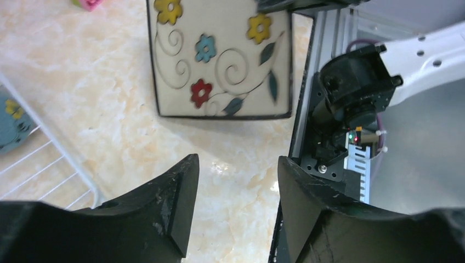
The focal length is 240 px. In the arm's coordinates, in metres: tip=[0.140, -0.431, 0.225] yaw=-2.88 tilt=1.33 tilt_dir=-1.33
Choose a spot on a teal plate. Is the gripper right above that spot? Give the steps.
Teal plate: pixel (16, 123)
Spot straight below the gripper: (218, 209)
Offset right in the picture ≈ -0.260 m
Offset up in the picture ≈ 0.088 m
Picture right, in the arm's axes = (cos(yaw), sin(yaw)) = (cos(-2.88), sin(-2.88)) = (-0.966, -0.259)
Picture up, in the arm's axes = (-sin(yaw), cos(yaw)) = (0.259, -0.966)
Move = offset right * picture right + offset up * picture up = -0.260 * (-0.966, -0.259) + 0.088 * (0.259, -0.966) = (0.274, -0.018) m
Target = tip + move = (0.140, -0.431) + (0.274, -0.018) = (0.414, -0.449) m
Distance to move = sqrt(0.274^2 + (-0.018)^2) = 0.275 m
Lined up (within 0.02 m)? 0.275 >= 0.02, so no
